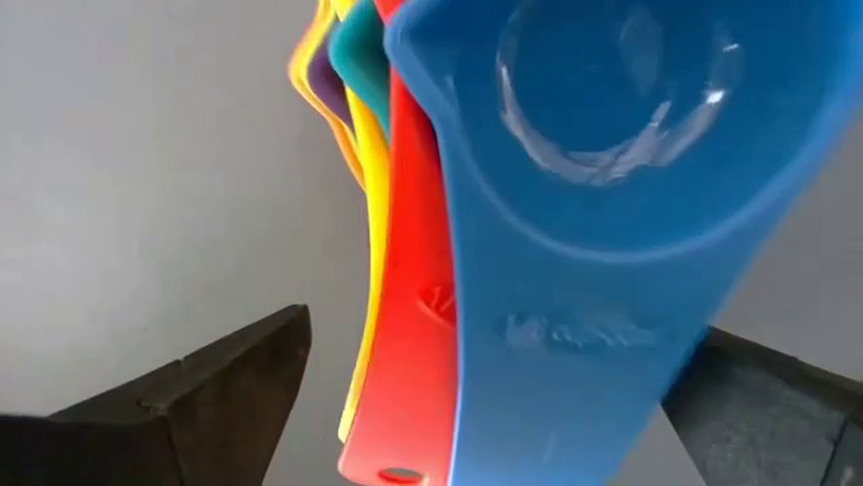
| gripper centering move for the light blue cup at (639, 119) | right: 2.2 cm, up: 5.1 cm |
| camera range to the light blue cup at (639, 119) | 6.7 cm |
